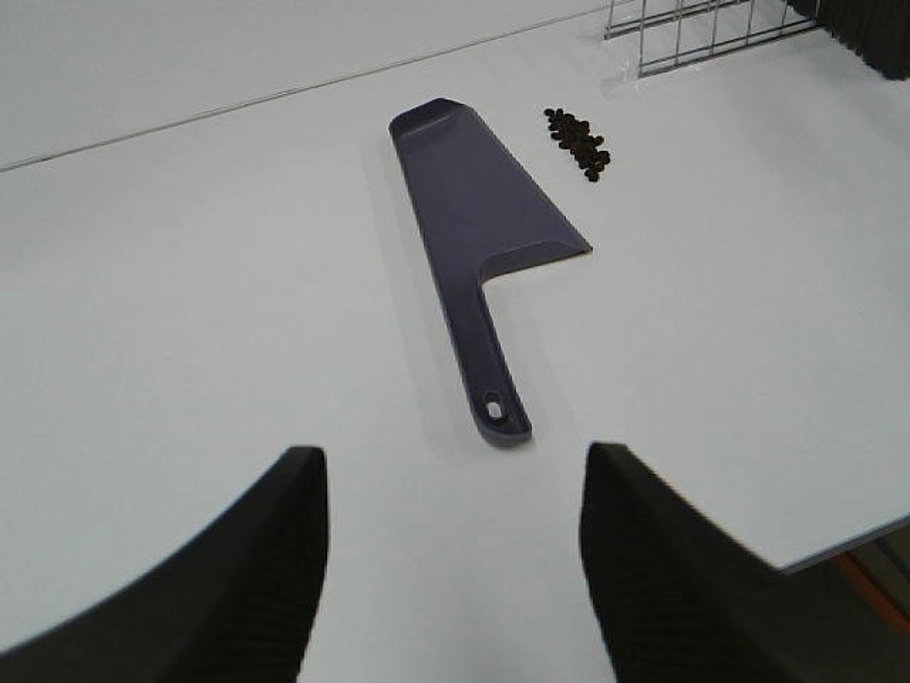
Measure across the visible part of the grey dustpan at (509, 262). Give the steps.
Real span ≈ 11.5 cm
Endpoints: (435, 284), (585, 240)
Span in the image = √((585 - 435)² + (284 - 240)²) = 156 px
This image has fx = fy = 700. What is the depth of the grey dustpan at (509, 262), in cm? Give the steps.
Distance = focal length · real span / span in the image = 700 · 11.5 / 156 = 51.6 cm
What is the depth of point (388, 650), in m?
0.346
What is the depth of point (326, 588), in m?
0.371
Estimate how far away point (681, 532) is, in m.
0.088
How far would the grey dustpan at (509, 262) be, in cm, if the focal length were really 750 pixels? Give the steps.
Distance = focal length · real span / span in the image = 750 · 11.5 / 156 = 55.3 cm
